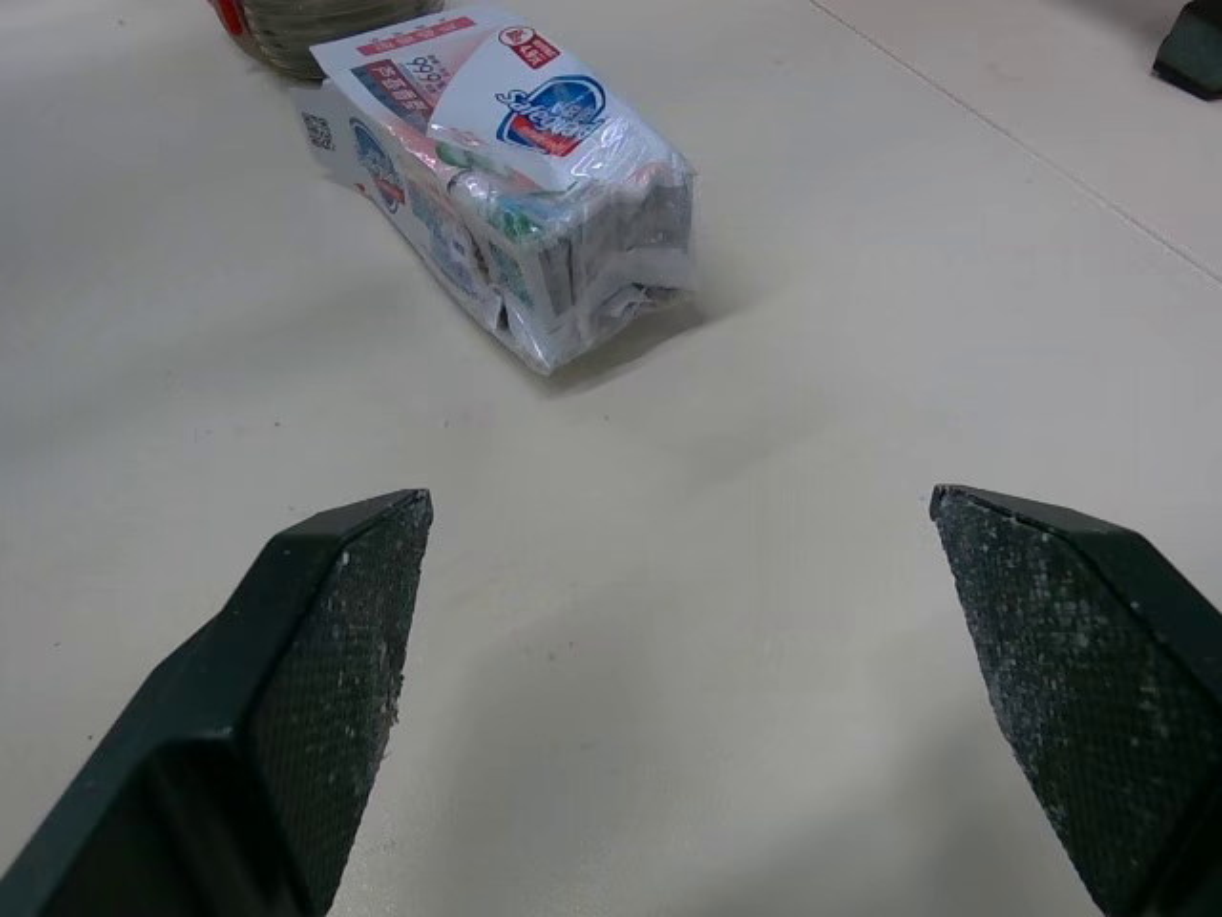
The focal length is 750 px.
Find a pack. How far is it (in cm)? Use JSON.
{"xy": [501, 169], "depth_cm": 16.0}
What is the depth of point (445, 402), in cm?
17.0
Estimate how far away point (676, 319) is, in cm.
18.4
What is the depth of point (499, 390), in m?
0.17
